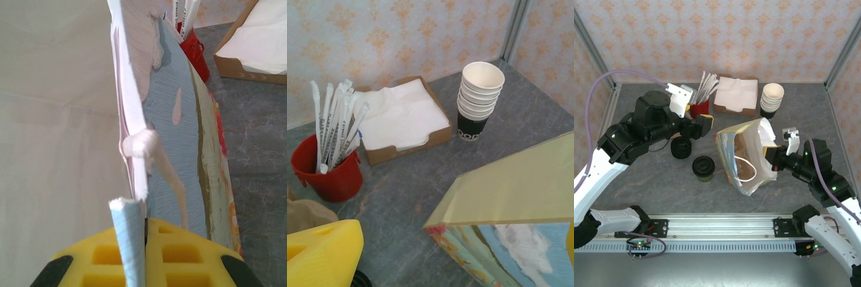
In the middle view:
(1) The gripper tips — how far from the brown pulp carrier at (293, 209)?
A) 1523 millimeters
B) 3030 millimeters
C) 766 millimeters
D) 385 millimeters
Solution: D
